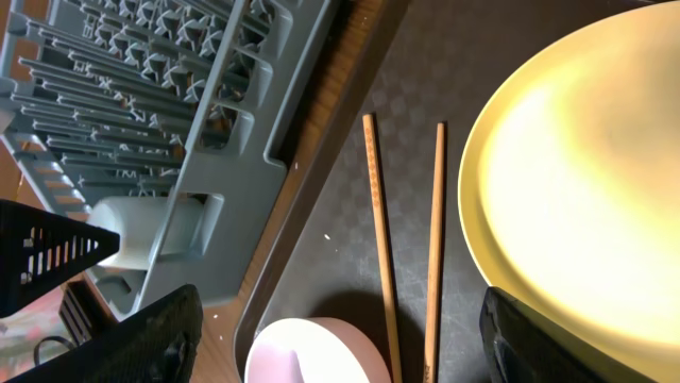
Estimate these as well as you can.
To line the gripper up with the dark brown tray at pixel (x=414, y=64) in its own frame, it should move 5.7 cm right and 5.0 cm up.
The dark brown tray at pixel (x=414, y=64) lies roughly 21.6 cm from the fingertips.
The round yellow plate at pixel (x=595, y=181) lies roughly 18.2 cm from the fingertips.
